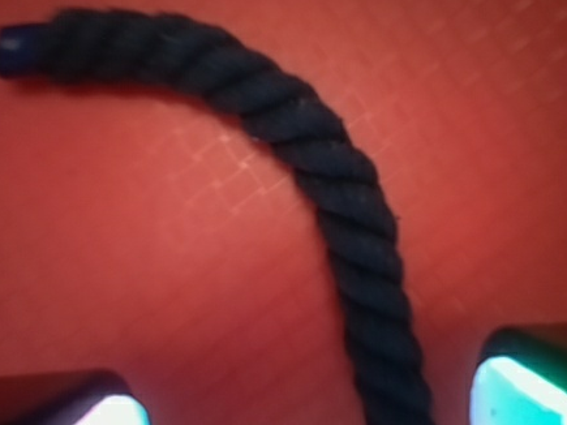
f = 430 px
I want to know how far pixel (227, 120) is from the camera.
The camera is 10.9 cm from pixel (227, 120).
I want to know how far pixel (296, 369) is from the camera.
The camera is 10.7 cm from pixel (296, 369).
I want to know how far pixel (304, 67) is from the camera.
The camera is 11.0 cm from pixel (304, 67).
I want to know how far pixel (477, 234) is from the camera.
The camera is 10.8 cm from pixel (477, 234).
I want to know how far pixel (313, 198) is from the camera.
The camera is 10.4 cm from pixel (313, 198).
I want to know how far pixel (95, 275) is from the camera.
The camera is 10.8 cm from pixel (95, 275).
